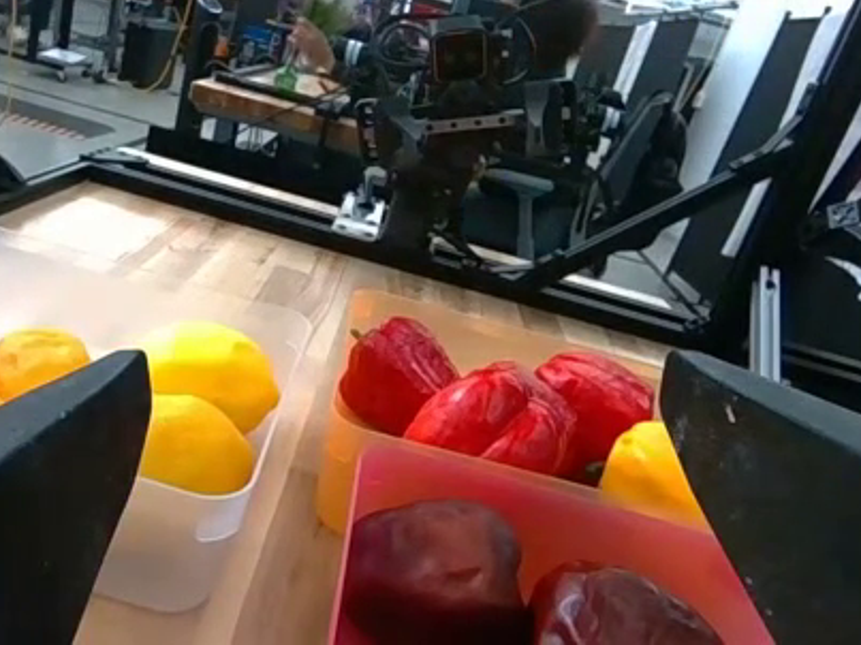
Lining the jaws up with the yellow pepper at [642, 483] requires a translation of 0.147 m to the right and 0.182 m down.
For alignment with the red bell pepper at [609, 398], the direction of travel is right.
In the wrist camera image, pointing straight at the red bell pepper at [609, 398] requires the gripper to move down.
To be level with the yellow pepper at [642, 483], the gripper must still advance 0.214 m.
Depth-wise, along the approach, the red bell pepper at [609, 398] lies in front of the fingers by 0.278 m.
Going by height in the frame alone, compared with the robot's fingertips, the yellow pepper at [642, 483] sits lower.
